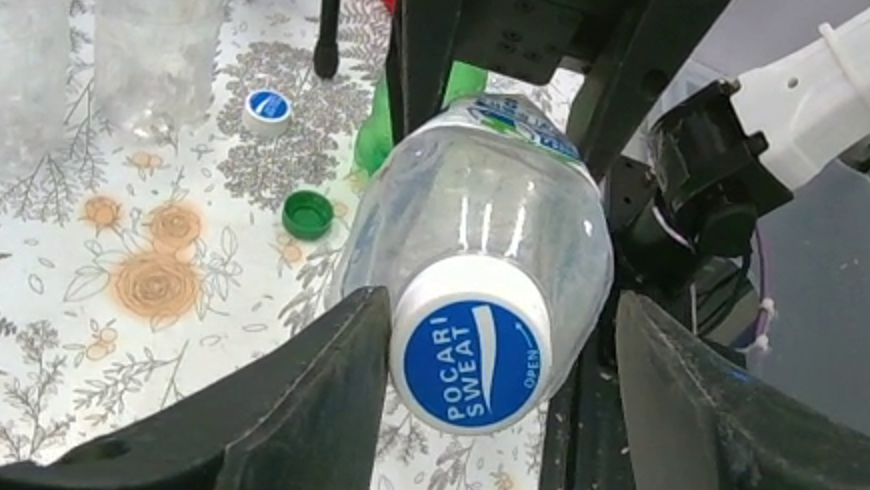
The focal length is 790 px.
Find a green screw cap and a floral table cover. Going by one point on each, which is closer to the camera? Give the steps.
Green screw cap: pixel (307, 211), depth ≈ 48.8 cm
Floral table cover: pixel (89, 287), depth ≈ 40.9 cm
Compare the depths: 40.9 < 48.8
Closer to the camera: floral table cover
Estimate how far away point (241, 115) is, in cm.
52.0
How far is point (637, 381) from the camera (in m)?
0.124
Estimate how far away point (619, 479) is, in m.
0.469
